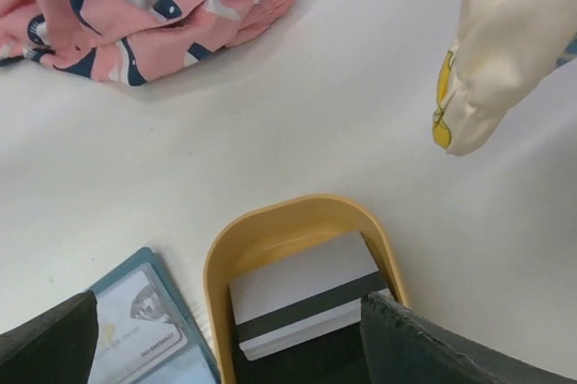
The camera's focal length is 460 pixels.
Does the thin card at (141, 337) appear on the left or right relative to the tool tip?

Left.

